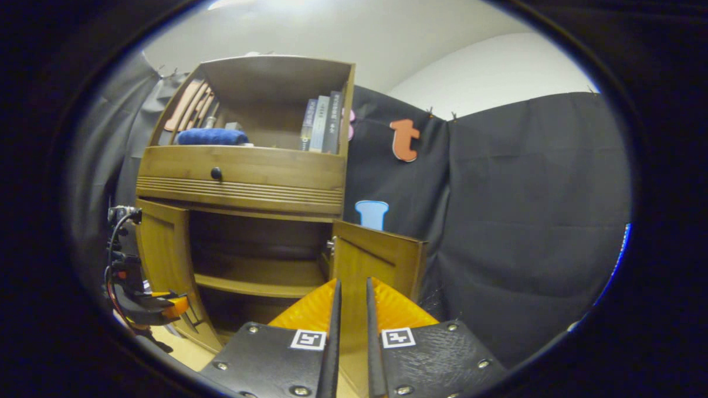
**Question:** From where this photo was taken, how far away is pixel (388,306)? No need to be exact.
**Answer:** about 10 centimeters

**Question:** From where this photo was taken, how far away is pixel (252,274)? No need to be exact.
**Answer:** about 46 centimeters

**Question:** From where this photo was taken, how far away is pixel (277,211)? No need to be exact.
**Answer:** about 36 centimeters

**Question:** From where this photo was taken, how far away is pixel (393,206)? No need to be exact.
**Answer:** about 92 centimeters

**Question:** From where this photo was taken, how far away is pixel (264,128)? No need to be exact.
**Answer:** about 70 centimeters

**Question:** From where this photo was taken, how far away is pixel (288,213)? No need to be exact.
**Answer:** about 37 centimeters

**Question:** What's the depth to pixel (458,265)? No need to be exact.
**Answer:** about 80 centimeters

